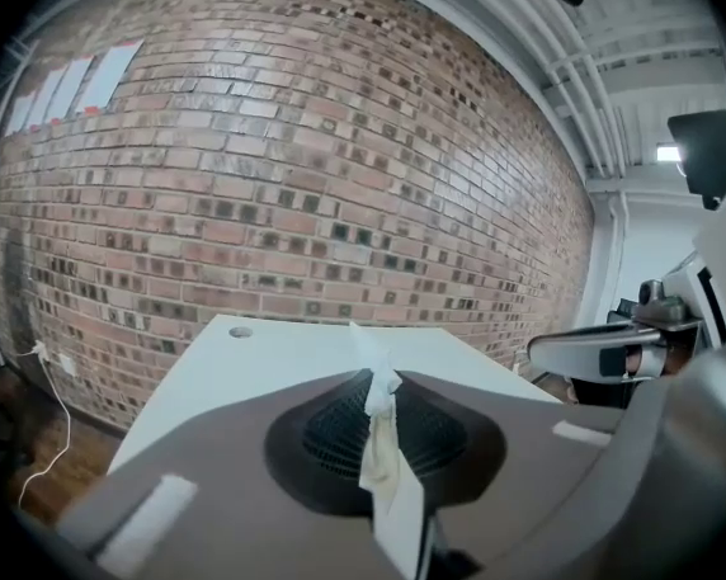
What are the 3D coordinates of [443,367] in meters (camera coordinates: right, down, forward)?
(0.204, 0.202, 0.453)

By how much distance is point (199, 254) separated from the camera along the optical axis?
0.432 metres

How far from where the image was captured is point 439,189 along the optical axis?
611 mm

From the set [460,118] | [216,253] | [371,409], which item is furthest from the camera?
[460,118]

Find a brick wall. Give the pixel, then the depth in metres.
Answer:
[290, 169], 0.451 metres

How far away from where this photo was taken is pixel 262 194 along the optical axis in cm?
44.8

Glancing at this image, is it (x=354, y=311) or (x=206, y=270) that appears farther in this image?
(x=354, y=311)

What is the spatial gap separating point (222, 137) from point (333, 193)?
0.356 meters

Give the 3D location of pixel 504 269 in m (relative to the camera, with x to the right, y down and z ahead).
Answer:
(0.738, -0.097, 0.848)

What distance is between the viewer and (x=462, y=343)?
0.627 m

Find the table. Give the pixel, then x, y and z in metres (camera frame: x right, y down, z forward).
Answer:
(264, 359), at (-0.199, 0.142, 0.359)

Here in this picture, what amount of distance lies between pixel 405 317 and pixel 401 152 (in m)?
0.583

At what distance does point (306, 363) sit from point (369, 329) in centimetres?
28.2

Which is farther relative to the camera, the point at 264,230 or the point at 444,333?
the point at 444,333

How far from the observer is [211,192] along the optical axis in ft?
1.312

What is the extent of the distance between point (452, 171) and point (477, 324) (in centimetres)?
72.3

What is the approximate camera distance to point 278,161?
436mm

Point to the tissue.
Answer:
(380, 425)

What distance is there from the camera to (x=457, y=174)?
2.029ft

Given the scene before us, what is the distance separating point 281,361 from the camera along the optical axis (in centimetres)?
37.0
